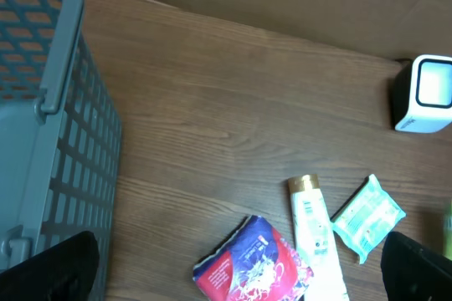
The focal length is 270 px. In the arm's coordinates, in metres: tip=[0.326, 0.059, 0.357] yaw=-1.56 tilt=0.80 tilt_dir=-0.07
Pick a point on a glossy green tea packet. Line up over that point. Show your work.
Glossy green tea packet: at (371, 214)
Spot straight below the gripper: (214, 246)
Error right in the image: about 0.259 m
Error up in the image: about 0.053 m
Image right, in the arm's axes = (cos(yaw), sin(yaw)) = (cos(-1.56), sin(-1.56)) = (0.011, -1.000)
Image up, in the arm's axes = (-sin(yaw), cos(yaw)) = (1.000, 0.011)
Move = error right * image right + error up * image up = 0.259 * (0.011, -1.000) + 0.053 * (1.000, 0.011) = (0.056, -0.258) m
Goal = tip + move = (0.326, 0.059) + (0.056, -0.258) = (0.382, -0.199) m
Distance to move = sqrt(0.056^2 + (-0.258)^2) = 0.264 m
Already lined up (within 0.02 m)? 0.264 >= 0.02, so no
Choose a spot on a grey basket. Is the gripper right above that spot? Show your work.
Grey basket: at (43, 121)
Spot straight below the gripper: (214, 246)
Error right in the image: about -0.135 m
Error up in the image: about 0.085 m
Image right, in the arm's axes = (cos(yaw), sin(yaw)) = (cos(-1.56), sin(-1.56)) = (0.011, -1.000)
Image up, in the arm's axes = (-sin(yaw), cos(yaw)) = (1.000, 0.011)
Move = error right * image right + error up * image up = -0.135 * (0.011, -1.000) + 0.085 * (1.000, 0.011) = (0.084, 0.136) m
Goal = tip + move = (0.326, 0.059) + (0.084, 0.136) = (0.410, 0.195) m
Distance to move = sqrt(0.084^2 + 0.136^2) = 0.160 m
Lined up (within 0.02 m)? 0.160 >= 0.02, so no
